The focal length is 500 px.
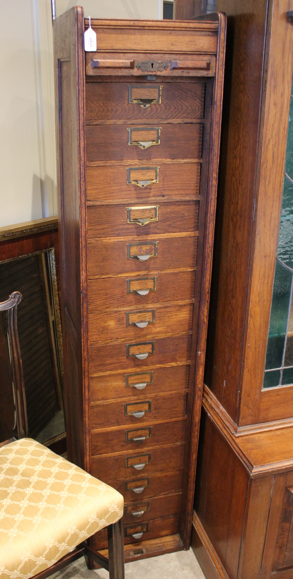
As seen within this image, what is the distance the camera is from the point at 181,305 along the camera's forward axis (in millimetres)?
1599

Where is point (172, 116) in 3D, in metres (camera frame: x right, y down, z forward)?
(0.07, -0.49, 1.39)

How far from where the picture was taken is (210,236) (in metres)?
1.49

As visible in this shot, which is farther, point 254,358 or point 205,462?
point 205,462

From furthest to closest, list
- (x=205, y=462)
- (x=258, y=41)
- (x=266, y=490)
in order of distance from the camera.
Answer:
(x=205, y=462) > (x=266, y=490) > (x=258, y=41)

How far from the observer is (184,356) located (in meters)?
1.67

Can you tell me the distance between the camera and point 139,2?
210 centimetres

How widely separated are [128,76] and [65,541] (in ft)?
4.09

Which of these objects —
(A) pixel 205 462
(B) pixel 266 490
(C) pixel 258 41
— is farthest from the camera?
(A) pixel 205 462

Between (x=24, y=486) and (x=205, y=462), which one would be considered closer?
(x=24, y=486)

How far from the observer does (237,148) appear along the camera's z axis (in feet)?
4.66

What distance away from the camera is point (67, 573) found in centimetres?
182

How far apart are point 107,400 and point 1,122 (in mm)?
1034

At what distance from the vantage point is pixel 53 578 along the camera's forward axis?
1790mm

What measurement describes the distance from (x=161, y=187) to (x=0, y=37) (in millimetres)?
807

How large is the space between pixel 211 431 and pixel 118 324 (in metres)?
0.53

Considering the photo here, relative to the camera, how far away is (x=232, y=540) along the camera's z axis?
5.26ft

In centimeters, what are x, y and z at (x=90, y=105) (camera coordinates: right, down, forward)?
(-15, -49, 132)

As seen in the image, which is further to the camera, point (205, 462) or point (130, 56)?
point (205, 462)

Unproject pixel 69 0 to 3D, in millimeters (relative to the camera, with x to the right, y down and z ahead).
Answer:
(-293, -1094, 1876)

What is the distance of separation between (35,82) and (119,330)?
0.97 meters

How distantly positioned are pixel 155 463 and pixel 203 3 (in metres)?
1.53

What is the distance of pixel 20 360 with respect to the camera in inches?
62.7
